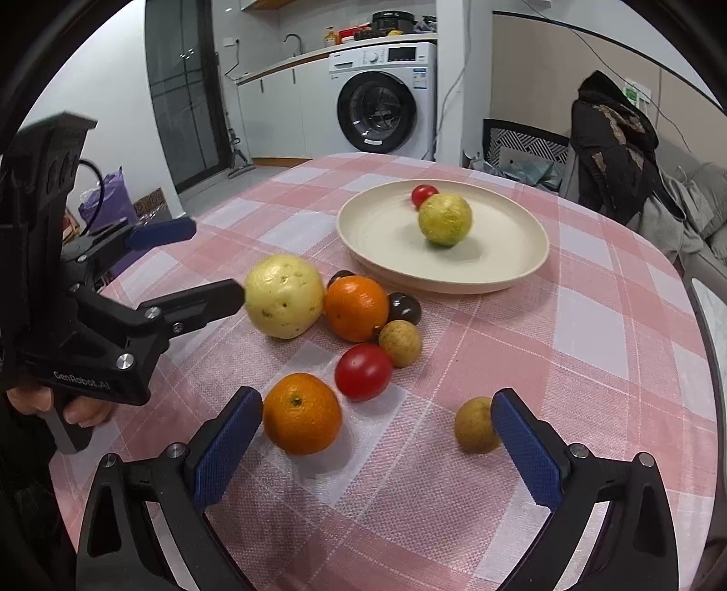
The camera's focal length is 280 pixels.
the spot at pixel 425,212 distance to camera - 0.23 m
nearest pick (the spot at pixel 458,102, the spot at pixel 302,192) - The spot at pixel 302,192
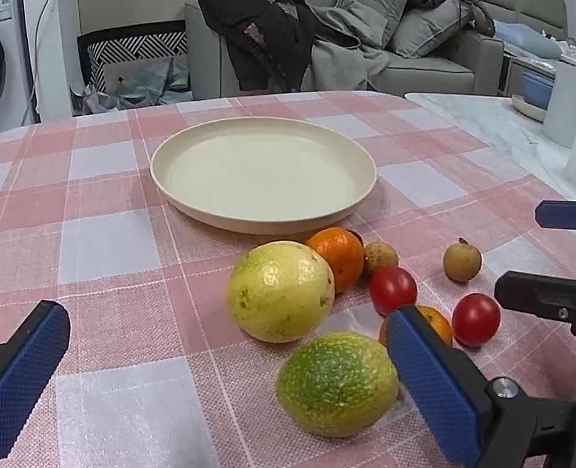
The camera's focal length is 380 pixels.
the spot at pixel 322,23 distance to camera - 1.43 m
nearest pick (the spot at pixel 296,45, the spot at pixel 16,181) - The spot at pixel 16,181
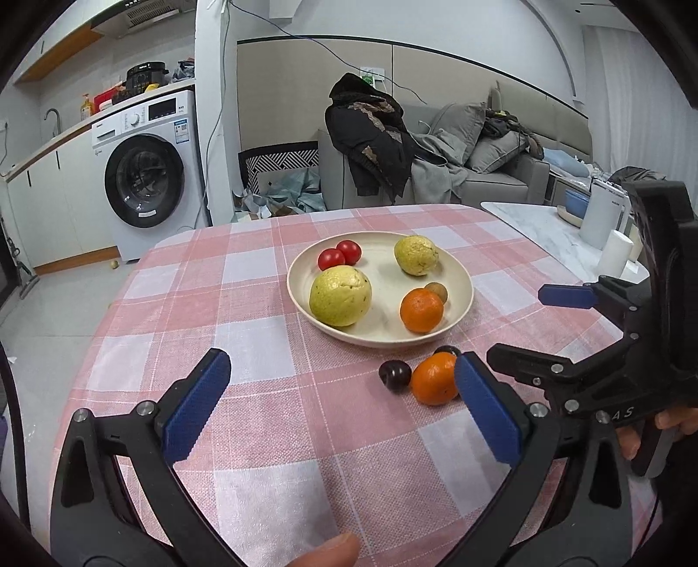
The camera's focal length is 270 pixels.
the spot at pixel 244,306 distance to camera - 0.31 m
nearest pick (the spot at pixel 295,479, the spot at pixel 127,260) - The spot at pixel 295,479
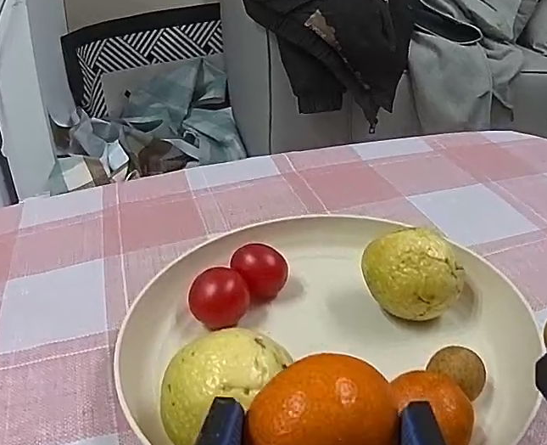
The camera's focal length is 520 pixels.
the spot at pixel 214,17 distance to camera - 1.83 m
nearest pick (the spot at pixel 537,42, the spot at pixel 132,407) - The spot at pixel 132,407
